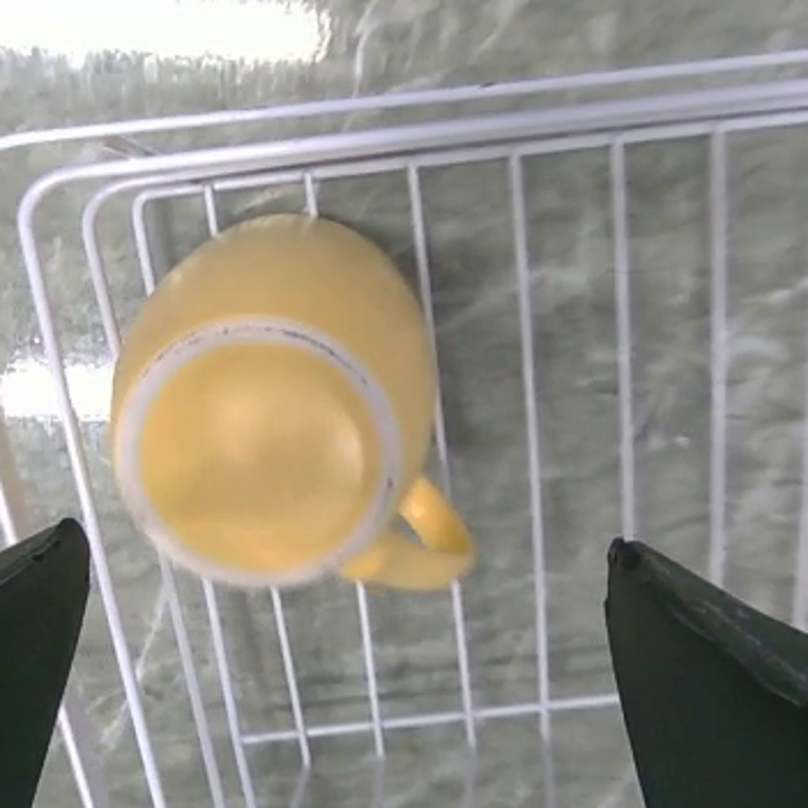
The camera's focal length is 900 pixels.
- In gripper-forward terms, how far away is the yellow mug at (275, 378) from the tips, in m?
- Estimated 0.037 m.
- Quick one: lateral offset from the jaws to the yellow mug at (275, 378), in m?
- My estimate is 0.015 m to the left.
